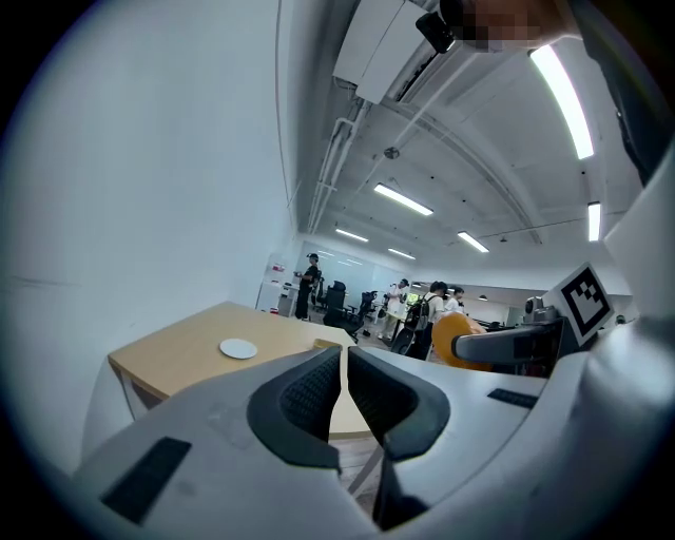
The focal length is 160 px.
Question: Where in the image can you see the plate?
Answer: column 239, row 347

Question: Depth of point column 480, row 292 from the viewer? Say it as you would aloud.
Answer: fourteen feet

